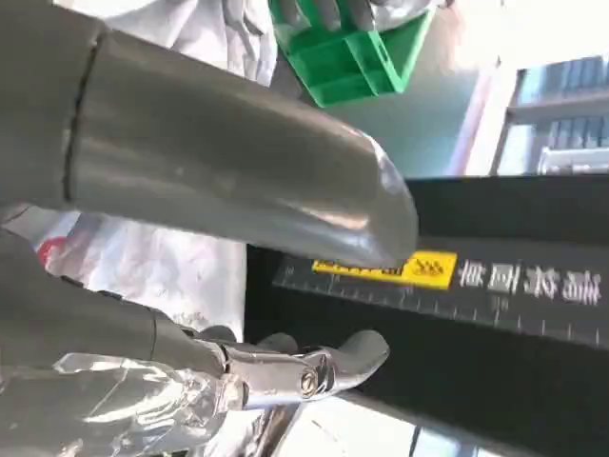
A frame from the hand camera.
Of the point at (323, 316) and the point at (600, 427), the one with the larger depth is the point at (323, 316).
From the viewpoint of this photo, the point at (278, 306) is 28.4 cm away.
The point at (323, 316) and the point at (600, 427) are 14.3 cm apart.
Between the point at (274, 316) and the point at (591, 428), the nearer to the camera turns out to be the point at (591, 428).
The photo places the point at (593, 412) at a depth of 17.1 cm.
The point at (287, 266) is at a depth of 30.5 cm.
